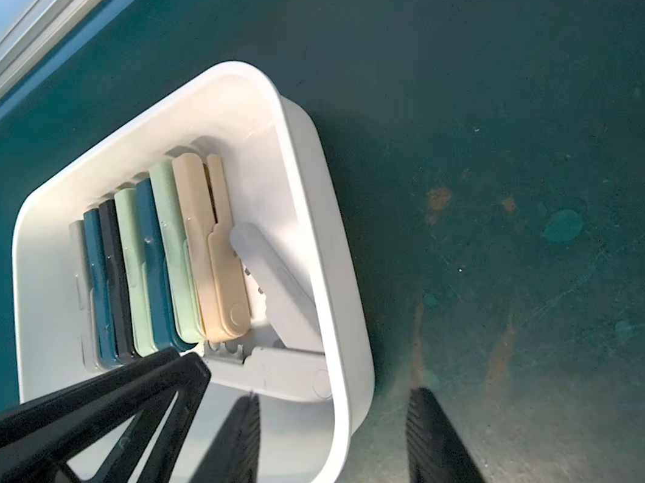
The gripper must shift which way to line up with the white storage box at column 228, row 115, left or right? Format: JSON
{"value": "left"}

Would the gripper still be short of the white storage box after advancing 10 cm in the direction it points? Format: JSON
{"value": true}

